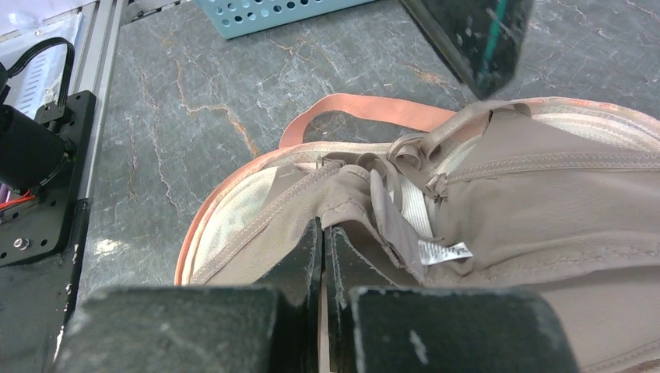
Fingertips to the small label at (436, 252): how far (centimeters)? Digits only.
6.1

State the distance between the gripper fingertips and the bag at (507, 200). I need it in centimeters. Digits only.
9.3

